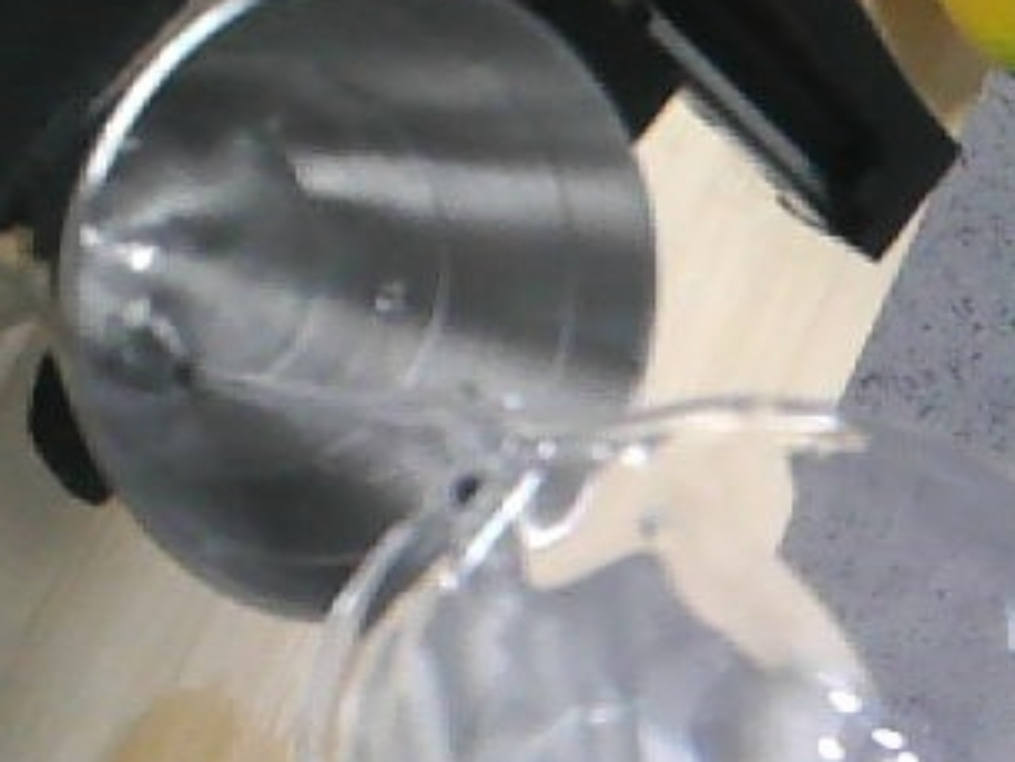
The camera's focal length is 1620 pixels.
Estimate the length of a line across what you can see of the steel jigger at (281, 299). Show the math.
Actual size ≈ 4.7 cm
Opposite edges: (83, 435), (597, 84)
Apparent size = √((597 - 83)² + (435 - 84)²) = 622 px
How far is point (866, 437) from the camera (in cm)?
11.5
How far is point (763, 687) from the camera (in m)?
0.12
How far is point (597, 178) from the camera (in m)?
0.13
